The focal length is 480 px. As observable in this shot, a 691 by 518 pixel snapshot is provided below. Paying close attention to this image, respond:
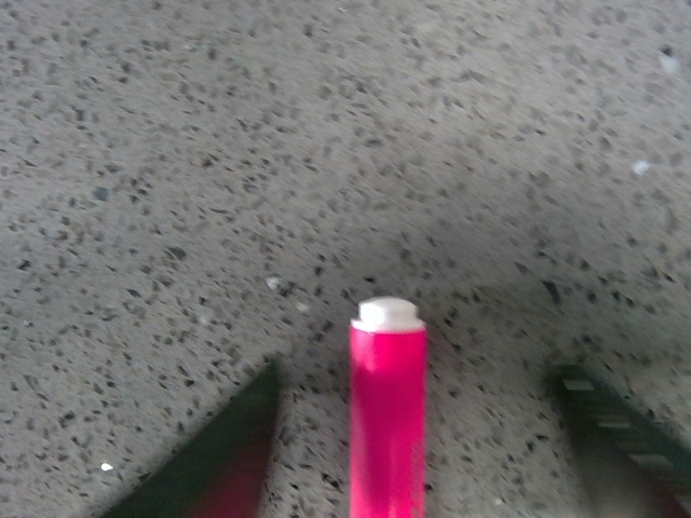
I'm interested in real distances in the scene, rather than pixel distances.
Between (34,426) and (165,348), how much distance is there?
0.040m

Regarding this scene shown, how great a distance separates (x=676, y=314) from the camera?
0.310 feet

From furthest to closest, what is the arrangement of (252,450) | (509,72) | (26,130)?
(26,130), (509,72), (252,450)

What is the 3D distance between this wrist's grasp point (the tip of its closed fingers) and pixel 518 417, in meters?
0.024

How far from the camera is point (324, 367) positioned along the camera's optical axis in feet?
0.358

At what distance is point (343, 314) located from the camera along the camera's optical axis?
10.8 centimetres

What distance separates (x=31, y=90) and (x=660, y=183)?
0.490 ft

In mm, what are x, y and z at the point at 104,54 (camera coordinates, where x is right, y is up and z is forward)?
(-59, 50, 123)

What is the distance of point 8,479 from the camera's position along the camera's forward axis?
12.3cm

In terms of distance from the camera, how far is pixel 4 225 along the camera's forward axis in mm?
126

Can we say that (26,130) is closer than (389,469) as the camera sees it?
No

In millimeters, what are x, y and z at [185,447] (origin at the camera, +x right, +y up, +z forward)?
(-23, -28, 71)

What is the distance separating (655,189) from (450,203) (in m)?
0.042

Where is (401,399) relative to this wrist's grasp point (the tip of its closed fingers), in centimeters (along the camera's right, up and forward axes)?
(-0.3, -0.6, 0.1)

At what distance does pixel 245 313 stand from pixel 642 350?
8.7cm

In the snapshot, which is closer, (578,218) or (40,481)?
(578,218)

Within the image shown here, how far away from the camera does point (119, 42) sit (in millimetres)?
122

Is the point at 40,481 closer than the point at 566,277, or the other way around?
the point at 566,277

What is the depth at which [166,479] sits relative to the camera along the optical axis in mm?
65

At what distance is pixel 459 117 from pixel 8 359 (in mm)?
124

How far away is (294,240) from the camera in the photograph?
11.0 centimetres

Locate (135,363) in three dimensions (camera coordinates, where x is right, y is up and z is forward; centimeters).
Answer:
(-5.0, -2.5, 11.7)

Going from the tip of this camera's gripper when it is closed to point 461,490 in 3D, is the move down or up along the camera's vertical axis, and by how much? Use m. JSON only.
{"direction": "down", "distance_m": 0.026}

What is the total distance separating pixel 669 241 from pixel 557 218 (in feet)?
0.076

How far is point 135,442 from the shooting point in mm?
116

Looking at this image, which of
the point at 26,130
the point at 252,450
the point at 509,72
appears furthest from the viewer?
the point at 26,130

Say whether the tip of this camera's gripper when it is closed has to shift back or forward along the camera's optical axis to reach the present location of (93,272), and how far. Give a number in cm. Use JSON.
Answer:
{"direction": "forward", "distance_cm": 2.1}
